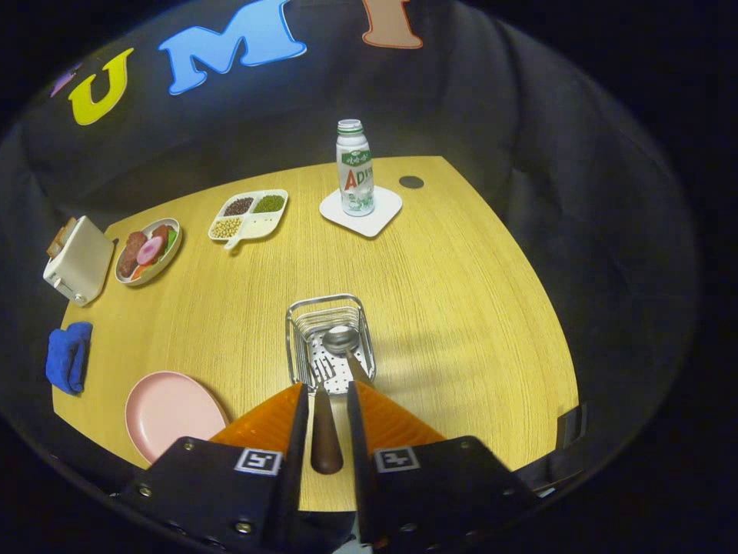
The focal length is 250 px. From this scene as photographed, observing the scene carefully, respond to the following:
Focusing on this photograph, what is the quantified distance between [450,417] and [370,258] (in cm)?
27.5

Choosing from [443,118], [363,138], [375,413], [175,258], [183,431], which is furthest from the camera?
[443,118]

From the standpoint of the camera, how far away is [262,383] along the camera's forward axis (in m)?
0.265

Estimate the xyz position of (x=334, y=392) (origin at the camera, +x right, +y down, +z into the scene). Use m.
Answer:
(-0.033, 0.137, 0.235)

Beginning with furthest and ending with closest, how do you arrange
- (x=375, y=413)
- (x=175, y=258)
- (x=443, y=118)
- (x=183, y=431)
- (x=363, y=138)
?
(x=443, y=118)
(x=175, y=258)
(x=363, y=138)
(x=183, y=431)
(x=375, y=413)

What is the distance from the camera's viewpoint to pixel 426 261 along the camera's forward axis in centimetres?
37.0

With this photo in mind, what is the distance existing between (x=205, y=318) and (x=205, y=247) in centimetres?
19.1

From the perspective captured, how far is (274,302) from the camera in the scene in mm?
343

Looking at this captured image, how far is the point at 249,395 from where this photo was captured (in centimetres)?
25.4

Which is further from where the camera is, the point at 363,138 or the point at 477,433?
the point at 363,138

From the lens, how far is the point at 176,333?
0.996 feet

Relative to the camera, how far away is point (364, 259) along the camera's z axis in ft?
1.268

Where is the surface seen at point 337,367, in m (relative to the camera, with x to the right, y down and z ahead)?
(-0.032, 0.111, 0.252)

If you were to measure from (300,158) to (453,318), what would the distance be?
0.586 meters

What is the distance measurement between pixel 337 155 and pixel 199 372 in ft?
1.389

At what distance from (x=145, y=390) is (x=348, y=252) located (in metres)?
0.408

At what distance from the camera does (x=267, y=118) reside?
0.471m

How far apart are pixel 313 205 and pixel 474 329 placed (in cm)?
40.2

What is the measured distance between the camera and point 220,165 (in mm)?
549

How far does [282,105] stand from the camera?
447 millimetres

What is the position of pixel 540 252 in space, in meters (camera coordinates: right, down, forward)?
(0.471, -0.079, 0.567)

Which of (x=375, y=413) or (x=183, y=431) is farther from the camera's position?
(x=183, y=431)

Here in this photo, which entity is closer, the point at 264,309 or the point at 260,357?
the point at 260,357
